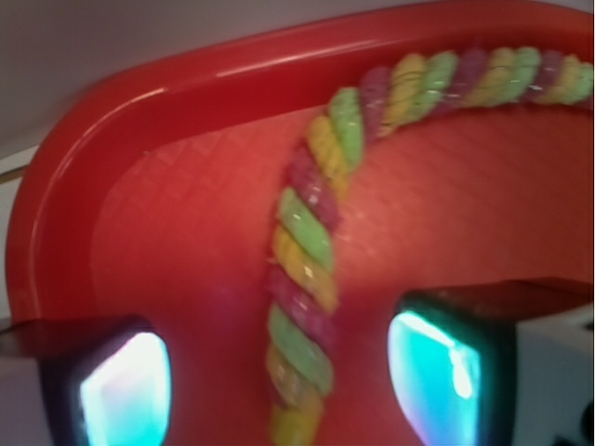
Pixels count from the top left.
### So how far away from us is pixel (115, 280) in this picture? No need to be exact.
Roughly 9 cm from the viewpoint.

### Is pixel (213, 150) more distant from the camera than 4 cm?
yes

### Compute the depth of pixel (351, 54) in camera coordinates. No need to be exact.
Roughly 8 cm from the viewpoint.

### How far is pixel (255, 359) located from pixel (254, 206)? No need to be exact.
That's roughly 4 cm.

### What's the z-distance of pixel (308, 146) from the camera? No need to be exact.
Maybe 8 cm.

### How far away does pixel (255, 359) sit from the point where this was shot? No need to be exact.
Looks like 9 cm.

